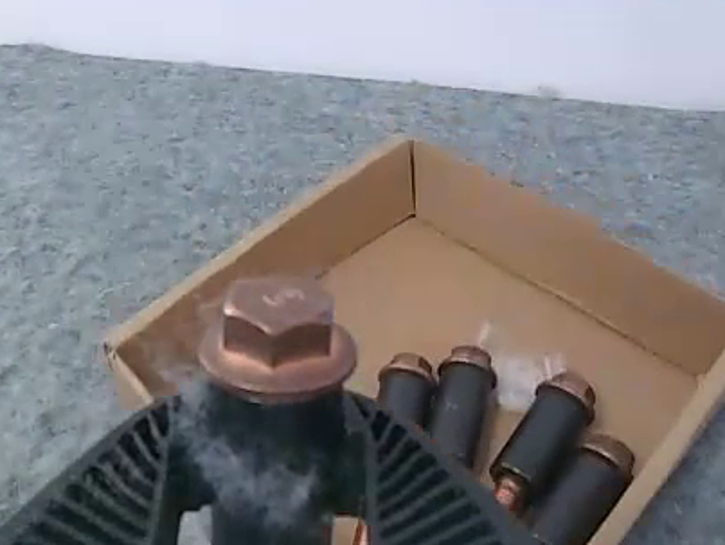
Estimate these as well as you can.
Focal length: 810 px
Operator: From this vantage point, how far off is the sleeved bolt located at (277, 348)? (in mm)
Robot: 104
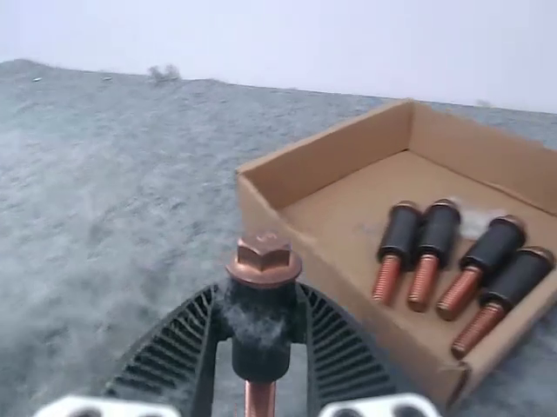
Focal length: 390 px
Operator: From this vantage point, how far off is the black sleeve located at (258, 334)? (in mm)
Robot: 109
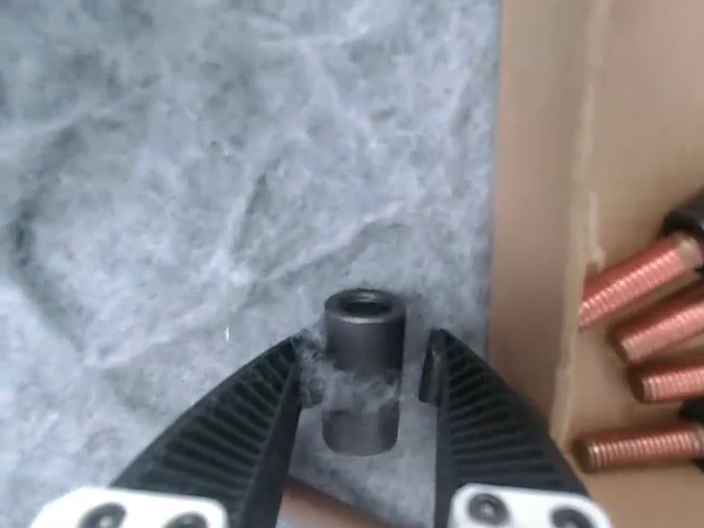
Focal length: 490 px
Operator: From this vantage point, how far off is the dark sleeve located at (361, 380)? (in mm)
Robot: 111
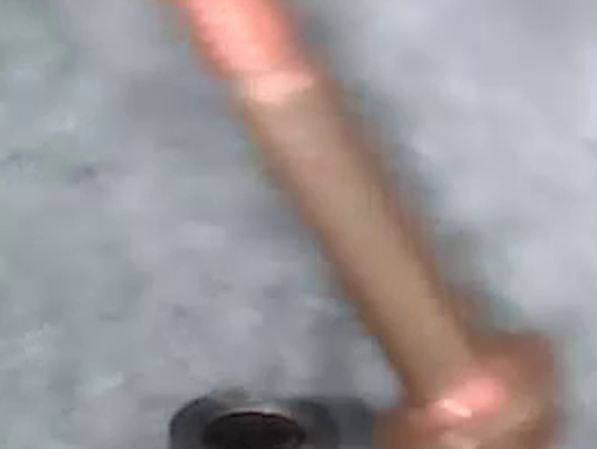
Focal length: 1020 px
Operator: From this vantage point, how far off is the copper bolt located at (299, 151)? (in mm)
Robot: 105
